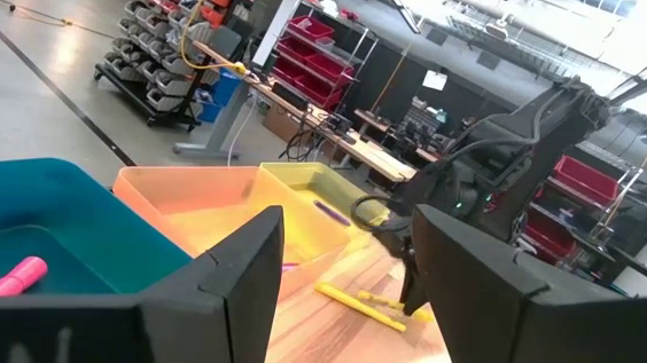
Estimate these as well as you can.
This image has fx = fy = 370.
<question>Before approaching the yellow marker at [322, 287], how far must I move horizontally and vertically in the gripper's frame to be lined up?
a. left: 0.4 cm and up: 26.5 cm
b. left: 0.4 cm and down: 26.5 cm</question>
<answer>b</answer>
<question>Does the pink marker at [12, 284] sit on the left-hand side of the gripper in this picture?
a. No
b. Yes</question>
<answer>b</answer>
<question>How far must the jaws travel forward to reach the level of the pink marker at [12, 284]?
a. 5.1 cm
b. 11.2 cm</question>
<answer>b</answer>
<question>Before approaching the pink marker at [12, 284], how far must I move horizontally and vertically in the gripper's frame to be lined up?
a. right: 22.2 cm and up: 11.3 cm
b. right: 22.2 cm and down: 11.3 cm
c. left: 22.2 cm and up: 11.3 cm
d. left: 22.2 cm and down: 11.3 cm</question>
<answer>d</answer>
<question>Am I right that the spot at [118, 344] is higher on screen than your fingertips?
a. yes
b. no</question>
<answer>b</answer>
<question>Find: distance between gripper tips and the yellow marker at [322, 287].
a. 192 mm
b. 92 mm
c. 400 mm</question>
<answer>c</answer>
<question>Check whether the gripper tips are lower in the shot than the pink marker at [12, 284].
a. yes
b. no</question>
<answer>b</answer>
